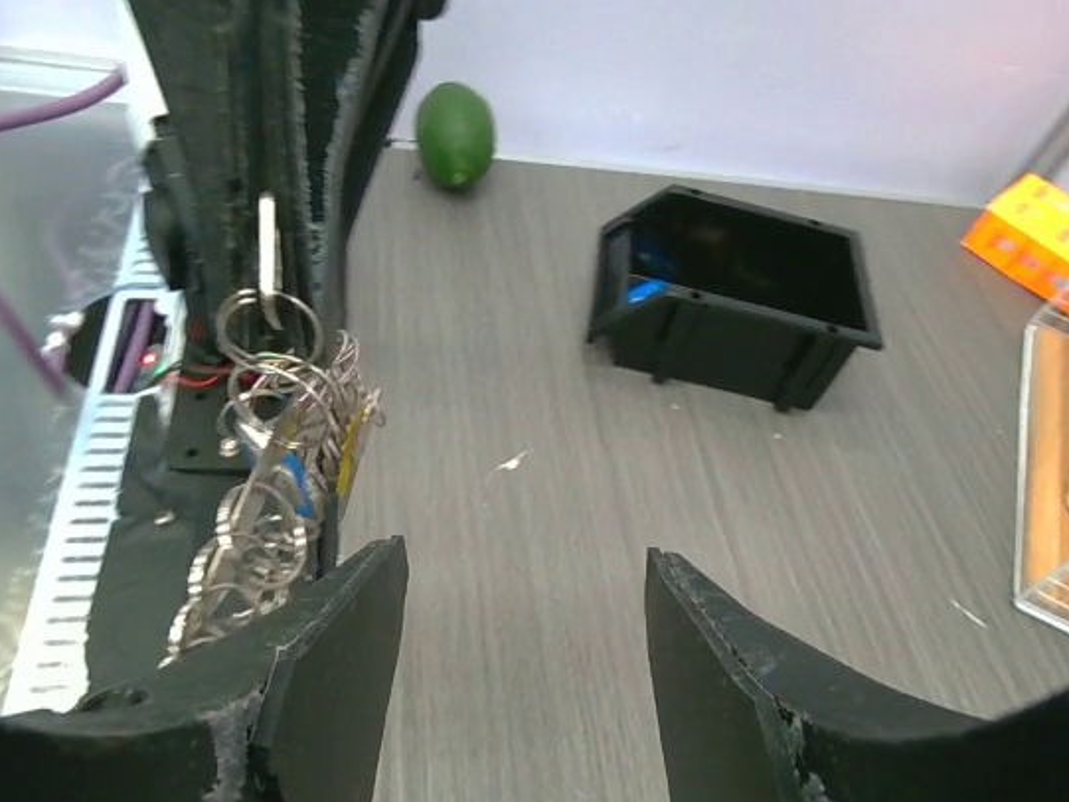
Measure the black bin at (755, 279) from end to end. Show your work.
Real size ~ 18.9 cm
Opposite edges: (597, 266), (878, 333)
Apparent size = sqrt((878 - 597)**2 + (333 - 266)**2) = 289 px
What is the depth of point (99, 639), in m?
0.355
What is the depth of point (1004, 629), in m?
0.463
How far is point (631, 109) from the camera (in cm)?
70.1
